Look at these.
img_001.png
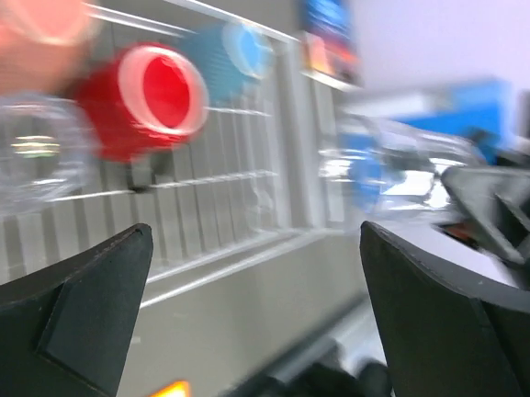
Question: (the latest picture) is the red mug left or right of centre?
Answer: left

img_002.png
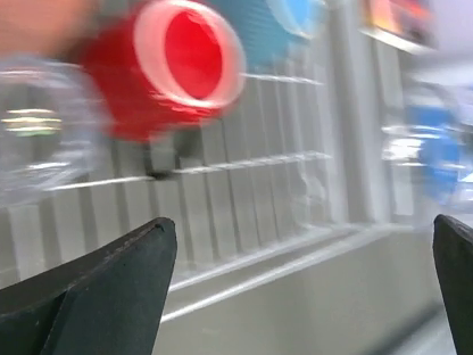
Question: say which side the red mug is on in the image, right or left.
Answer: left

